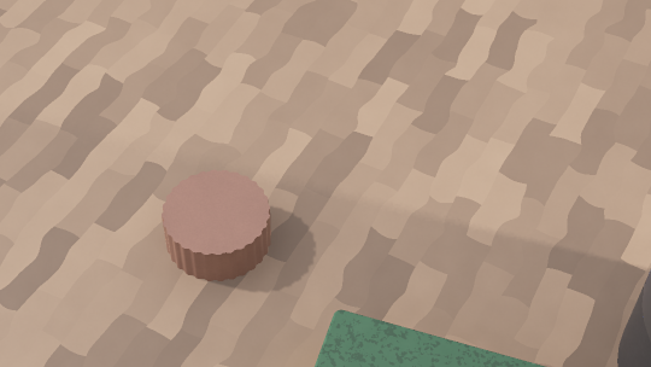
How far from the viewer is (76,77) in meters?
0.527

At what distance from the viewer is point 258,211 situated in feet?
1.478

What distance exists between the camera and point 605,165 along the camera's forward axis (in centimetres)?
49.6

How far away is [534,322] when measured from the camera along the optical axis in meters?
0.440

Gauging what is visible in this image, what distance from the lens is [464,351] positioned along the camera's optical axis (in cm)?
39.3

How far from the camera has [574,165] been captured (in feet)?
1.625

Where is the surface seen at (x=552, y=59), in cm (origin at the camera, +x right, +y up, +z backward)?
(11.4, 6.2, -54.0)

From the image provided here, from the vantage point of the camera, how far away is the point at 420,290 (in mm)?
449

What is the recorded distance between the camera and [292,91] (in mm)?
524

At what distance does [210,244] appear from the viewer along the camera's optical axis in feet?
1.440

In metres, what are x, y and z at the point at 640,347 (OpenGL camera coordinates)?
(0.116, -0.060, -0.399)

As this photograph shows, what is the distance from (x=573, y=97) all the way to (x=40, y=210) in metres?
0.259

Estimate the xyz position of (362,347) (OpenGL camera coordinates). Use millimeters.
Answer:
(14, -60, -393)
